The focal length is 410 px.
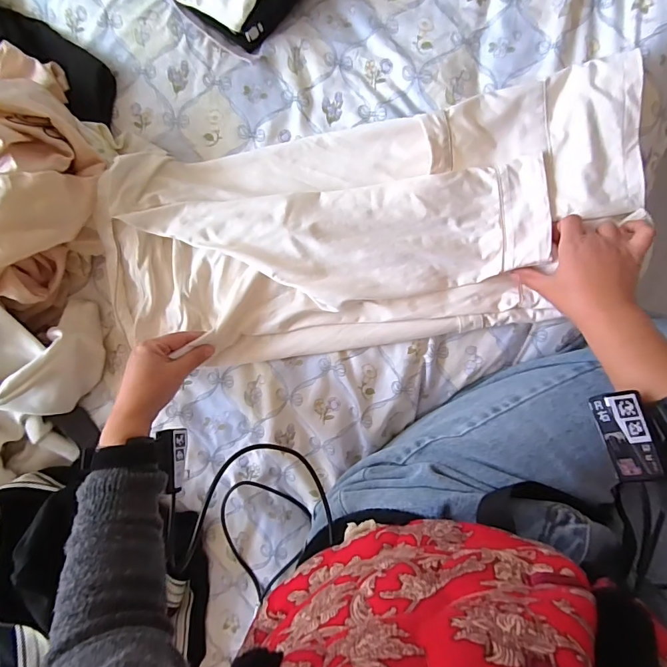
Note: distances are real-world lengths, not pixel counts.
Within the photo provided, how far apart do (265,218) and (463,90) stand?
28.4 cm

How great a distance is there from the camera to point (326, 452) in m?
0.540

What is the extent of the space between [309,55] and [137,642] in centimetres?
61.8

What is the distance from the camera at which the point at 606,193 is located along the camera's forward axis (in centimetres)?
45.9

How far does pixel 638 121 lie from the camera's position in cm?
44.1

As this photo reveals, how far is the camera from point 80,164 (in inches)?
19.15

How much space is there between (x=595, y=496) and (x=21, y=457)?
73.8 centimetres

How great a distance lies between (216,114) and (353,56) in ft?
0.613

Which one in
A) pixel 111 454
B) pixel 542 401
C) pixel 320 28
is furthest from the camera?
pixel 320 28

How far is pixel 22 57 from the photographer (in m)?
0.515

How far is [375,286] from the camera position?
496mm

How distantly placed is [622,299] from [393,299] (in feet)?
0.752

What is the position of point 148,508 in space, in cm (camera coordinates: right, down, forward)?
(-18.0, 16.9, 39.8)

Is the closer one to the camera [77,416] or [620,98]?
[620,98]

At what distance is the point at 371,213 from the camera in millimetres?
490

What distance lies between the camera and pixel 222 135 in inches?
20.72

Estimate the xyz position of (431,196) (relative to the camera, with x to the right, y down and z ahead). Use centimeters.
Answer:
(11.6, -16.2, 48.4)

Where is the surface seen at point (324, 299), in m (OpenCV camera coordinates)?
(-0.011, -0.041, 0.491)

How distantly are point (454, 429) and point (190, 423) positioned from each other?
13.39 inches

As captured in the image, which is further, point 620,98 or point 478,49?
point 478,49

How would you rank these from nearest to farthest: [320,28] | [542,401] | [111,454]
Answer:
[111,454], [542,401], [320,28]

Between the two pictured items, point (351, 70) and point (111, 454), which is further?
point (351, 70)

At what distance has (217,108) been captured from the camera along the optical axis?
523 millimetres
